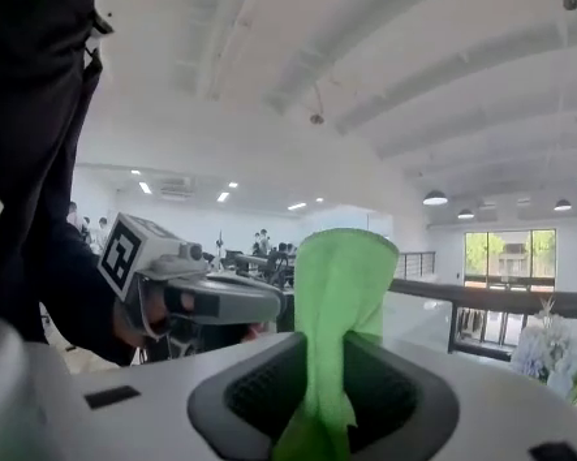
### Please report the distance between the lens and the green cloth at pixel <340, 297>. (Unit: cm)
9.8 cm

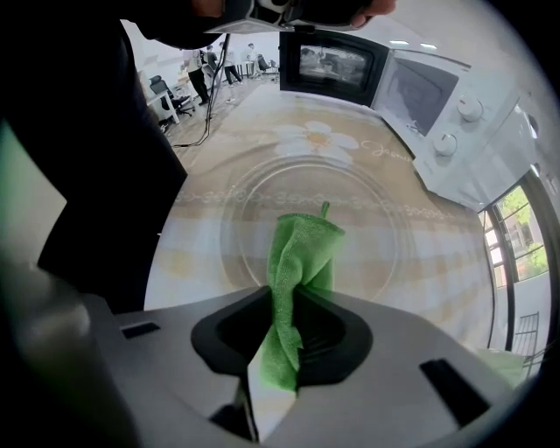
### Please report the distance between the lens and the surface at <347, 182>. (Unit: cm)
18.2 cm

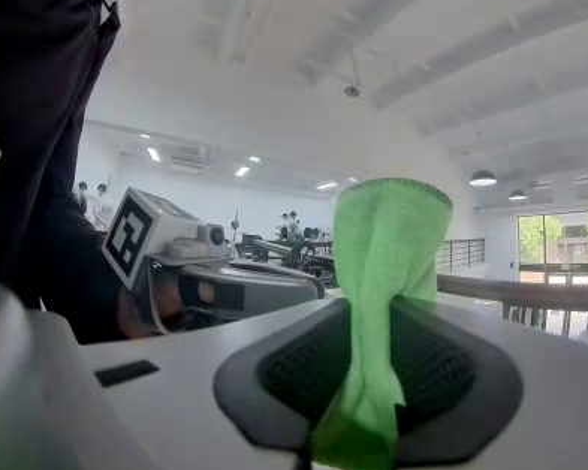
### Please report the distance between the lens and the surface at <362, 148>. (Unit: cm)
365.3 cm

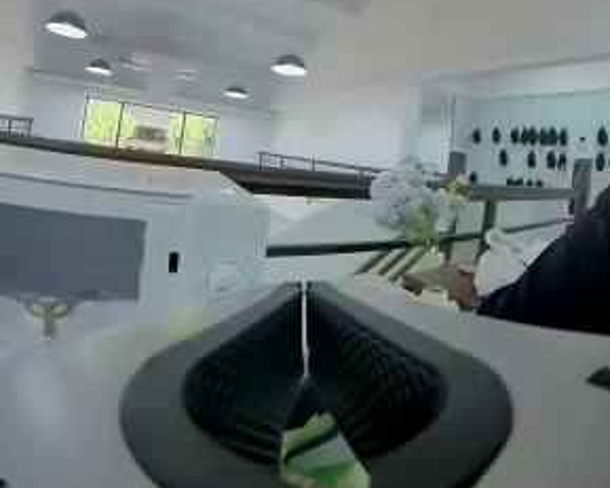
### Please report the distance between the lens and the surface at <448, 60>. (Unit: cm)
309.4 cm

